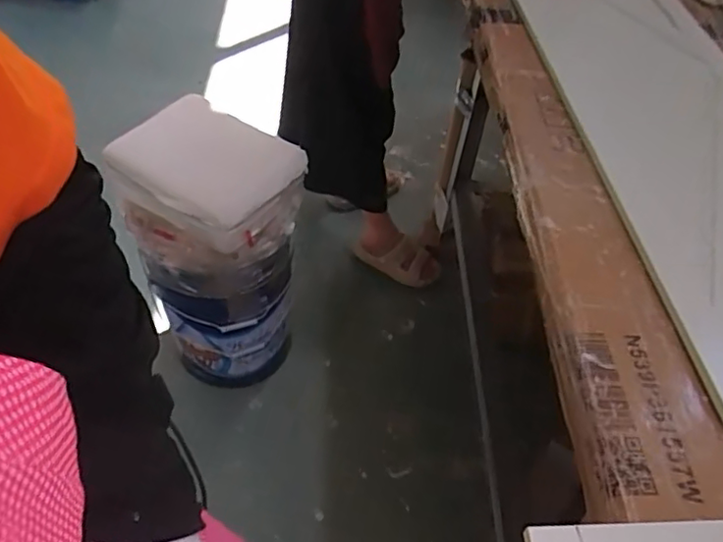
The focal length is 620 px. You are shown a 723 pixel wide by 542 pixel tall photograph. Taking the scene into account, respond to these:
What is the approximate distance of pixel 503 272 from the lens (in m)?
1.265

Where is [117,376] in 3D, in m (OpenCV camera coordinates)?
(-0.119, 0.051, 0.299)

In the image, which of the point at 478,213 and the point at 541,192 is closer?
the point at 541,192

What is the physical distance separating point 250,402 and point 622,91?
949 mm

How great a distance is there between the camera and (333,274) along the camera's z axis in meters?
1.541

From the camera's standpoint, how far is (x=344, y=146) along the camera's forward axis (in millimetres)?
1372

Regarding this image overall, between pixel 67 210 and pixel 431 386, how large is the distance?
3.770 ft

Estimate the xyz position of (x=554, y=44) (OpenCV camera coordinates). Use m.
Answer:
(0.302, -0.354, 0.965)

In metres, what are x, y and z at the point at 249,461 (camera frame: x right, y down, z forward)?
(-0.236, 0.401, 1.289)

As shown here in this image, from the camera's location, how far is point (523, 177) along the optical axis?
28.69 inches

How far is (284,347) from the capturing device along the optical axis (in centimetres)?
137.0

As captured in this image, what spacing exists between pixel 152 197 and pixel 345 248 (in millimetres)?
642

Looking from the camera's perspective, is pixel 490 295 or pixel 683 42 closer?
pixel 683 42

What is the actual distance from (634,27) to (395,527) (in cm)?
96.3

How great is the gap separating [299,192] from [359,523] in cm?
65.9

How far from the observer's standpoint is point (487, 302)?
1276 millimetres

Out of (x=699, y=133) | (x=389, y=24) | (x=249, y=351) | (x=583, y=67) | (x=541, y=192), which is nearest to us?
(x=541, y=192)

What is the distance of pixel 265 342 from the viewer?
1269 mm

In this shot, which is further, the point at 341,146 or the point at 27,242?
the point at 341,146

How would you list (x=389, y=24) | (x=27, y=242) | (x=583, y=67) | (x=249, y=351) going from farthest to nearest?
(x=249, y=351) > (x=389, y=24) > (x=583, y=67) > (x=27, y=242)

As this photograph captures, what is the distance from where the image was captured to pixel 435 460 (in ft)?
4.193

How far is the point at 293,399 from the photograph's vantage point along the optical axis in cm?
136.7

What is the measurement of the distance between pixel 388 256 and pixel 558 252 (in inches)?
32.77
